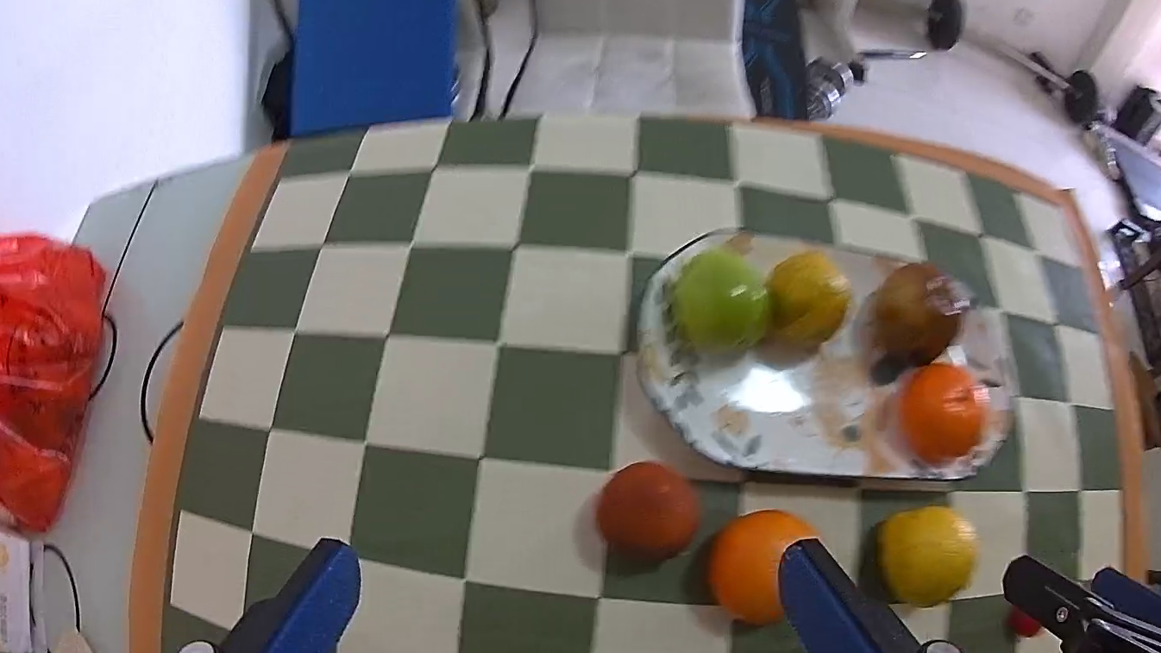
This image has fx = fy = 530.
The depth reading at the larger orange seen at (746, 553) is 0.246 metres.
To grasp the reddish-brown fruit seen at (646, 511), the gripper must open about 0.052 metres.
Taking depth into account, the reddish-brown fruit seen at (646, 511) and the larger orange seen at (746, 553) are 0.057 metres apart.
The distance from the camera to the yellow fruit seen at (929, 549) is 0.230 metres.
